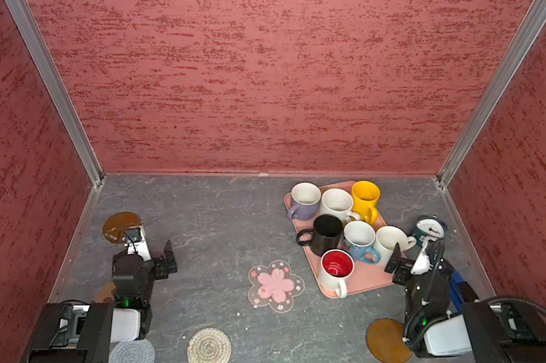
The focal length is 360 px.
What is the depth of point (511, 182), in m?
0.96
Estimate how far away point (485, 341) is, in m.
0.50
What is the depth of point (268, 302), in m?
0.95
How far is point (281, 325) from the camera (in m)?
0.91
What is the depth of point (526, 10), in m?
0.86
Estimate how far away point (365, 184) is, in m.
1.09
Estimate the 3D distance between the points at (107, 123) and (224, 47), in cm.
45.1
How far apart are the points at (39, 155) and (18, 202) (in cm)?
15.2
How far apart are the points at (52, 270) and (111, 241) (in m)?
0.17
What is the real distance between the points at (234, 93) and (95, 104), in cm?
41.2
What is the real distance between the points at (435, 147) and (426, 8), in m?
0.46
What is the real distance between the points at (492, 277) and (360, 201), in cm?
43.2
